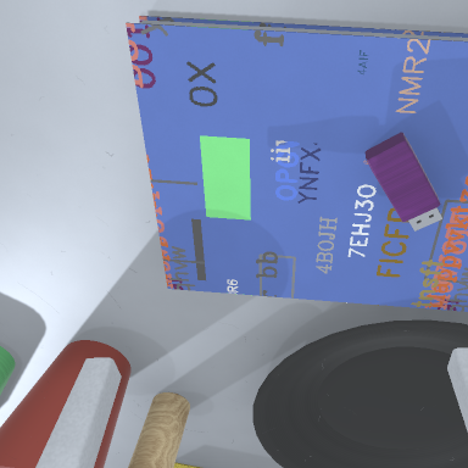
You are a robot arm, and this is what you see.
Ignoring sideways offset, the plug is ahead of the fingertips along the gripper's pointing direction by 0.100 meters.
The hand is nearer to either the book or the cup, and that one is the book.
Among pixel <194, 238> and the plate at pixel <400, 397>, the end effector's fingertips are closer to pixel <194, 238>.
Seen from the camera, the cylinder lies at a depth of 0.318 meters.
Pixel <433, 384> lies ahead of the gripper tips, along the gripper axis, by 0.103 meters.
